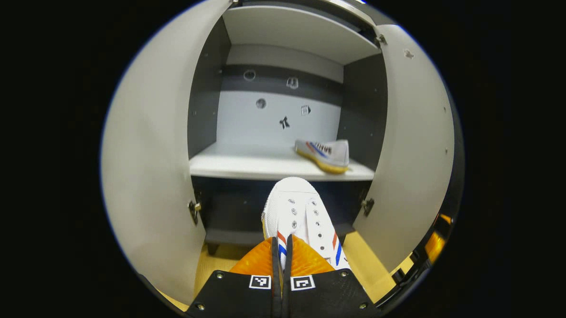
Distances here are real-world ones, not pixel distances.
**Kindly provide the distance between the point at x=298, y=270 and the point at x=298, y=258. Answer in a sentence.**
Between the point at x=298, y=270 and the point at x=298, y=258, the distance is 1.4 centimeters.

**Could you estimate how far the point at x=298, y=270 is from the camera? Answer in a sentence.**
The point at x=298, y=270 lies at roughly 7.1 centimeters from the camera.

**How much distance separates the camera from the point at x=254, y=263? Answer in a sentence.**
The point at x=254, y=263 lies at roughly 7.8 centimeters from the camera.

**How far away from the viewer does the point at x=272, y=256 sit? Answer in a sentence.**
The estimated depth of the point at x=272, y=256 from the camera is 8.7 centimeters.

